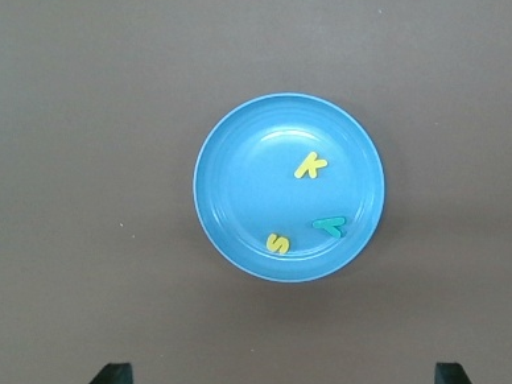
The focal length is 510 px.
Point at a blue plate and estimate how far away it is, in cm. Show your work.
Position in the image: (289, 174)
Edge pixels: (194, 188), (384, 188)
Span in the image = 384 − 194 = 190 px
Physical span ≈ 19.6 cm
Distance from the camera = focal length × physical span ÷ span in the image = 510 × 19.6 ÷ 190 = 52.6 cm
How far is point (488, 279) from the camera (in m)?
0.559
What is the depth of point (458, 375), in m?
0.138
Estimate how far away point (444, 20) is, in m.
0.524
